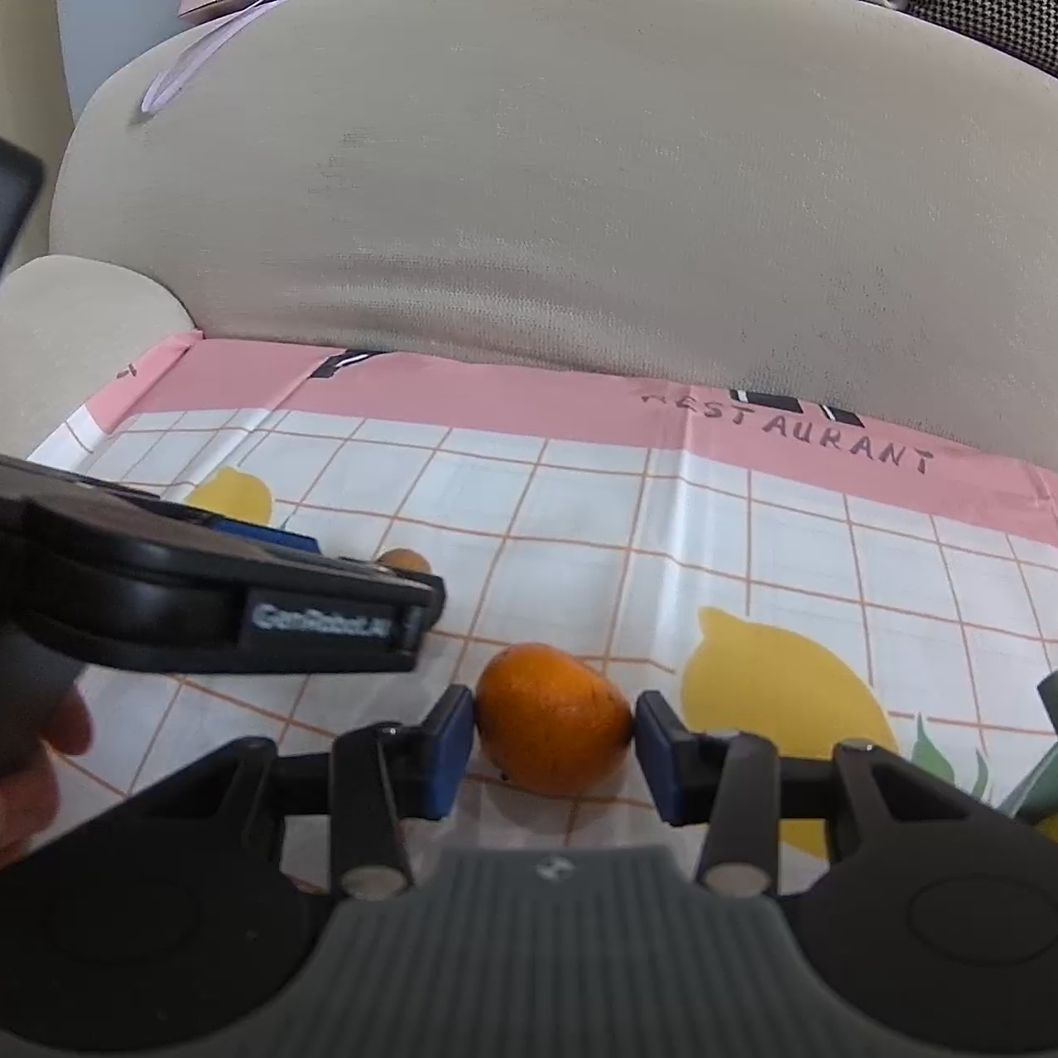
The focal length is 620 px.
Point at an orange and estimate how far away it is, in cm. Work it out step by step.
Pixel: (555, 718)
Edges: (479, 675), (615, 770)
Apparent size = √((615 − 479)² + (770 − 675)²) = 166 px
Actual size ≈ 3.9 cm
Depth = focal length × actual size / apparent size = 620 × 3.9 / 166 = 14.6 cm
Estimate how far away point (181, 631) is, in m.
0.080
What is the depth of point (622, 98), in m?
0.305
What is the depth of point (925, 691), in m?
0.202
